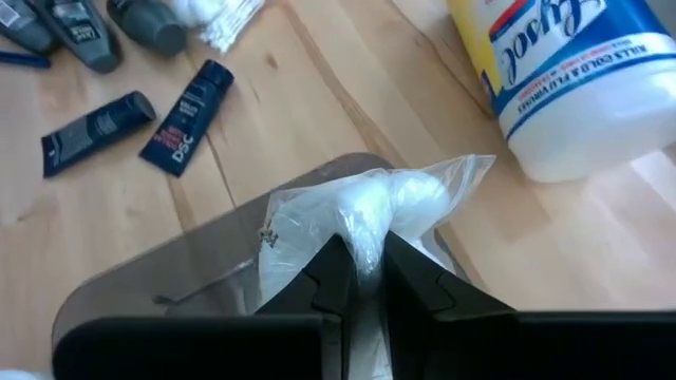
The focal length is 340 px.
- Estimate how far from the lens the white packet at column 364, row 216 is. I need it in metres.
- 0.097m
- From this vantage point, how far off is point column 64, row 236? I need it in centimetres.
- 27.2cm
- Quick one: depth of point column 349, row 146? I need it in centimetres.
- 29.6cm
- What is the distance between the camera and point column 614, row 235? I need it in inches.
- 10.4in
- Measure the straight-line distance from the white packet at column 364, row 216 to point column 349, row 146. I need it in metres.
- 0.204m
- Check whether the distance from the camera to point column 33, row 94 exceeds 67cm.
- no
